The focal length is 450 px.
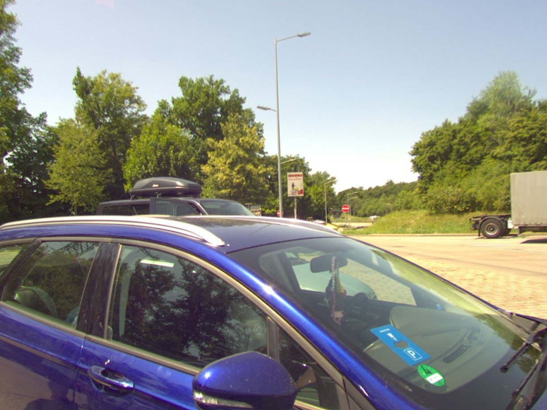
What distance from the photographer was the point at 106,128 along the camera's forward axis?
148 feet

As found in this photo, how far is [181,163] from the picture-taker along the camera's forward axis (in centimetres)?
3434

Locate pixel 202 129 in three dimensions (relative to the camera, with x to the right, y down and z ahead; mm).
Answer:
(-11596, -11825, 70977)

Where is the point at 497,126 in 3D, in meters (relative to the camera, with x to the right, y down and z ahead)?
(22.14, -7.70, 48.58)

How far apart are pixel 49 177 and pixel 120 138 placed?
44.9 ft

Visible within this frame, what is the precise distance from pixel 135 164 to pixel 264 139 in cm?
1364

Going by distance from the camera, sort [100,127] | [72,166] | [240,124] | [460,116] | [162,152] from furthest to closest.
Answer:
1. [460,116]
2. [100,127]
3. [162,152]
4. [72,166]
5. [240,124]

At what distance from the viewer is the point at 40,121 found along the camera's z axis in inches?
1577

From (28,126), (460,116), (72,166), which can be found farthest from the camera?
(460,116)

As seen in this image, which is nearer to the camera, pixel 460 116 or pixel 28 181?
pixel 28 181

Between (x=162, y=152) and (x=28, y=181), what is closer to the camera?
(x=162, y=152)

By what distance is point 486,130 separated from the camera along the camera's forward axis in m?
50.8

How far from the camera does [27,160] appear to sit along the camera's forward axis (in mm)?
35740

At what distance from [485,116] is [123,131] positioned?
37313 mm

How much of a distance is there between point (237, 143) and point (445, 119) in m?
33.8

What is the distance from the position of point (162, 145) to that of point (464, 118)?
44.7 m

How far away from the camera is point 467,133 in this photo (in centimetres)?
5002

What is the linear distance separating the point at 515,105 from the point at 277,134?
2864cm

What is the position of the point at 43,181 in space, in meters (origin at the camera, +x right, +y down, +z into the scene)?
(-19.28, -1.92, 35.12)

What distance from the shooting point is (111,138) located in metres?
43.1

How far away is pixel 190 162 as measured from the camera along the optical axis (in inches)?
1384

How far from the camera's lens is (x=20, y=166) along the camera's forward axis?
114 feet

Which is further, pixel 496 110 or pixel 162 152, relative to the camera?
pixel 496 110
